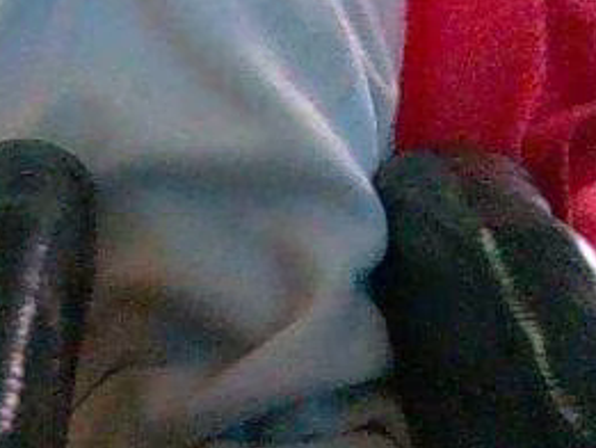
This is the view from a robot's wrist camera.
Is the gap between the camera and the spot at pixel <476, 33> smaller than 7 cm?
No.
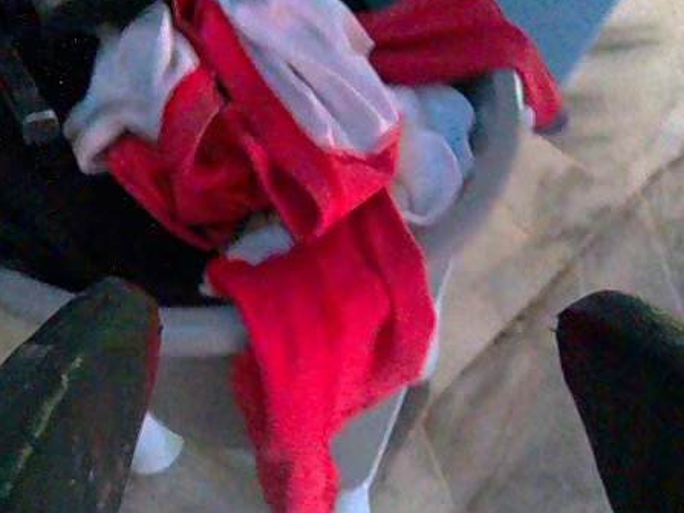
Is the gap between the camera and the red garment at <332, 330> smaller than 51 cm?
Yes.
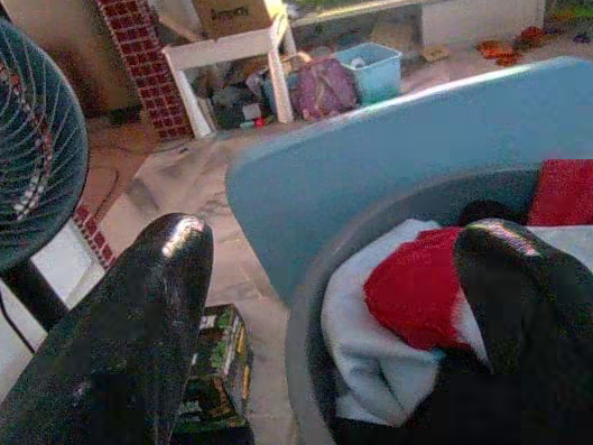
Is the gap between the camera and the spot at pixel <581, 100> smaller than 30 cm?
No.
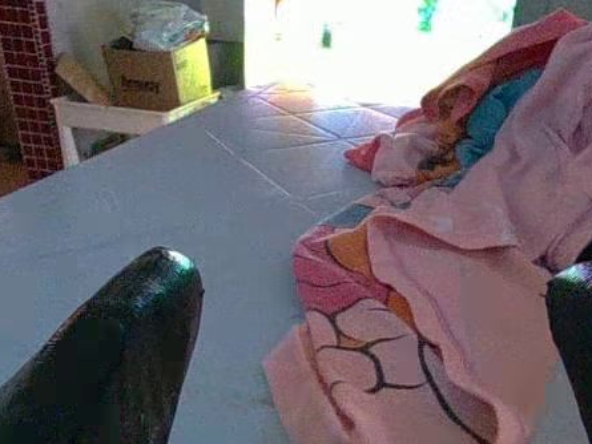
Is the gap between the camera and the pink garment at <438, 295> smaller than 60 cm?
Yes.
